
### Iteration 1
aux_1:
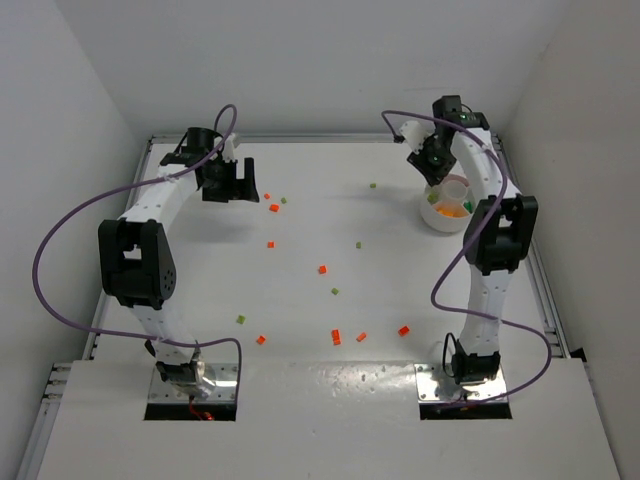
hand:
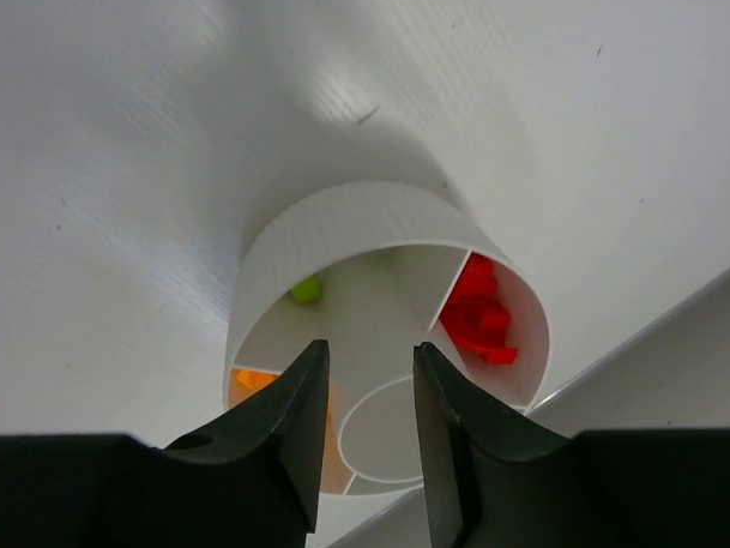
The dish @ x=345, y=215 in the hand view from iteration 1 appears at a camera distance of 20 cm.
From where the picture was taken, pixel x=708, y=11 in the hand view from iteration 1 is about 24 cm away.

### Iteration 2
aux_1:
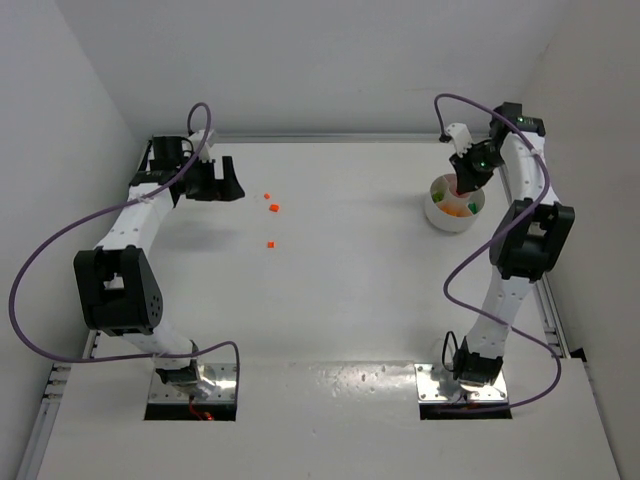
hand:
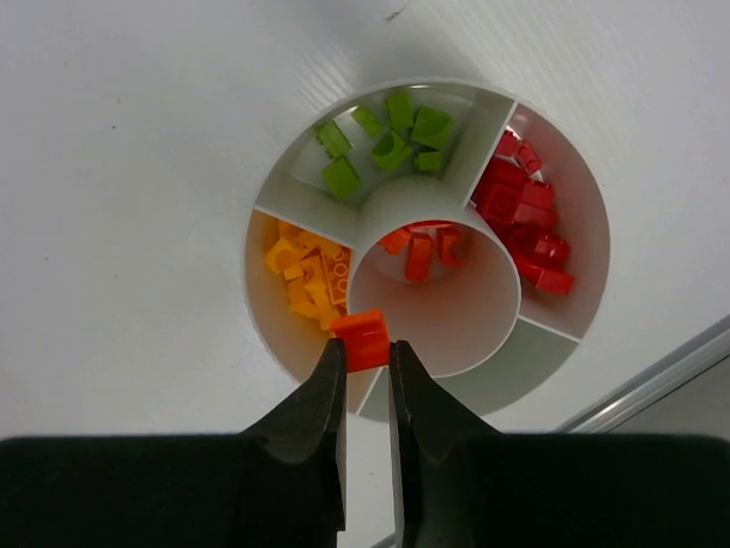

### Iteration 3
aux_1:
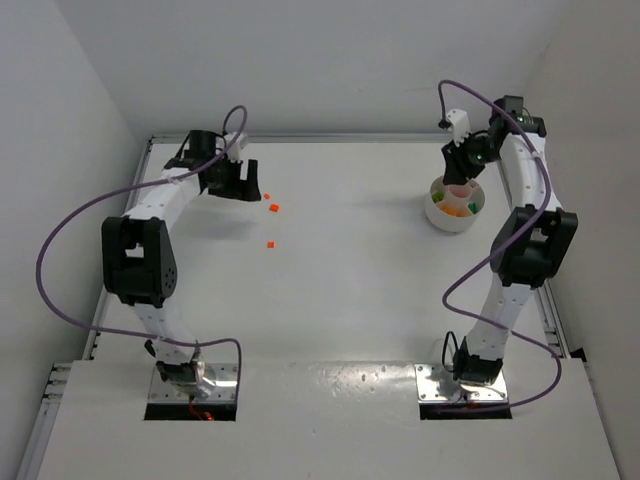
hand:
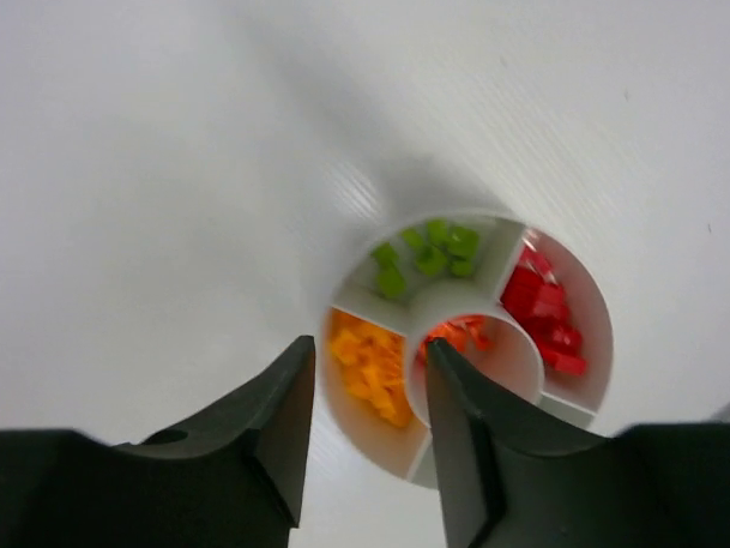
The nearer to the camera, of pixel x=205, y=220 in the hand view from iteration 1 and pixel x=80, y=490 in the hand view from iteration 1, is pixel x=80, y=490 in the hand view from iteration 1.
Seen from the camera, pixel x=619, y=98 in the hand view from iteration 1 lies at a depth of 26 cm.
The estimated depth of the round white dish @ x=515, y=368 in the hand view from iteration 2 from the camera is 22 cm.
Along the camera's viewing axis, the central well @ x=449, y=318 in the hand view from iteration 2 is 21 cm out.
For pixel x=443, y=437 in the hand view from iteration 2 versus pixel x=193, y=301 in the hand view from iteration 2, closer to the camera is pixel x=443, y=437 in the hand view from iteration 2.
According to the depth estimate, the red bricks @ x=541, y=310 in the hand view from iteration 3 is 28 cm from the camera.
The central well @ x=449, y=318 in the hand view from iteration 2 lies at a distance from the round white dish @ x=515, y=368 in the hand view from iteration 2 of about 4 cm.
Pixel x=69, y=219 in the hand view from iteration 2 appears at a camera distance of 28 cm.
